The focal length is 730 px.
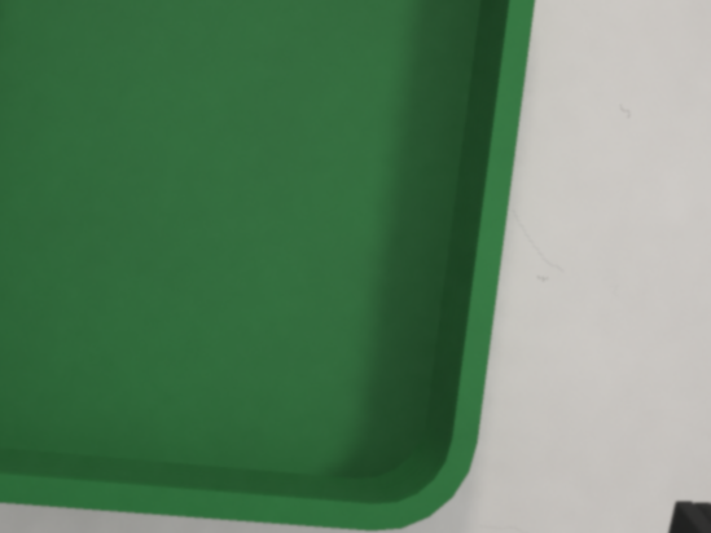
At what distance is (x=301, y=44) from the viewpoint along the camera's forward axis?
222 mm

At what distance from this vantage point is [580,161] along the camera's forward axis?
0.808 ft

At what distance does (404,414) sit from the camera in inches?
9.12

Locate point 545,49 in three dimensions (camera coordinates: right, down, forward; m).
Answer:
(0.061, -0.070, 0.243)

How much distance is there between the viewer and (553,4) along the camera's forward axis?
0.797 ft

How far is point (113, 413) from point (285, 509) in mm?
59

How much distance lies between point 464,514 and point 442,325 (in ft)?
0.207

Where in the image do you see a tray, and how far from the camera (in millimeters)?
(197, 232), 216 millimeters

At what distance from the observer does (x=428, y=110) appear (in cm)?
23.1

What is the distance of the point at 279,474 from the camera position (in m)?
0.221

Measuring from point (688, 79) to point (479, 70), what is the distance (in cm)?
7.8

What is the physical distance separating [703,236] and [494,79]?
98 mm

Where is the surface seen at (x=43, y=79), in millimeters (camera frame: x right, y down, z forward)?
(-90, -54, 205)

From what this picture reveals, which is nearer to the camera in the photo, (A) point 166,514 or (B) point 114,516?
(A) point 166,514

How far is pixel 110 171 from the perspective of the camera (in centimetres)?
21.0

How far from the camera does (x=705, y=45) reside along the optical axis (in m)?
0.255
